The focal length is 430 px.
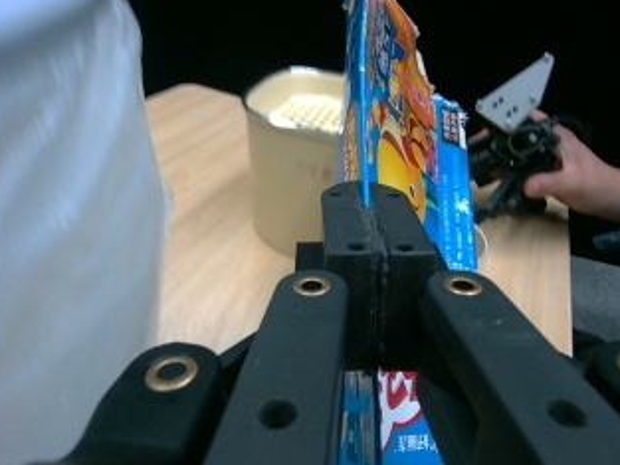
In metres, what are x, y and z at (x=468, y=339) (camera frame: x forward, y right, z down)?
(0.062, 0.023, 0.016)

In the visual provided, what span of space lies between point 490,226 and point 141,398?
472 mm

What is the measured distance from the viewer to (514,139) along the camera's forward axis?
40.3cm

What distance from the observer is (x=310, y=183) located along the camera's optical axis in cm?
34.3

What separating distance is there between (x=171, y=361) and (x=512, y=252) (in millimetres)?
441

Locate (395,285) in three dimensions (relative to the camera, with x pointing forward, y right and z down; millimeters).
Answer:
(84, 17, 11)

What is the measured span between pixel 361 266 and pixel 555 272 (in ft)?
1.351

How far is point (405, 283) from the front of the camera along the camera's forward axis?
84 millimetres

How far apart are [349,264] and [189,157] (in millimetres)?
477

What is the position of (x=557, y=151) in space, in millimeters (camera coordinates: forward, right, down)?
(403, 240, -79)

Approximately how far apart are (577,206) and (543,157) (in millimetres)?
67

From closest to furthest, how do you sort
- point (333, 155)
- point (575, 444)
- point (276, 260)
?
1. point (575, 444)
2. point (333, 155)
3. point (276, 260)

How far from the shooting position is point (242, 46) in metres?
1.354

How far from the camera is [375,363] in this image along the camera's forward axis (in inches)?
3.55

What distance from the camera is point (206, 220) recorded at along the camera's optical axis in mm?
432

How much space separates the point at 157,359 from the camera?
0.063 m

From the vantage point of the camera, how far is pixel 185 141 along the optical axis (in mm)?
558

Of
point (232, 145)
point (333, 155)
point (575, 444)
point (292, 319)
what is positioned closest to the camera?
point (575, 444)

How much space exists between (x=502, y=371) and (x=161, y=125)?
596 millimetres

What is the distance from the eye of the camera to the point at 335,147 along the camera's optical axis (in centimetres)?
31.7

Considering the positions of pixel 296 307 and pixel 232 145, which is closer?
pixel 296 307

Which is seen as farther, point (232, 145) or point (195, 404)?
point (232, 145)

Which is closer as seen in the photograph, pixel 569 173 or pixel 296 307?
pixel 296 307
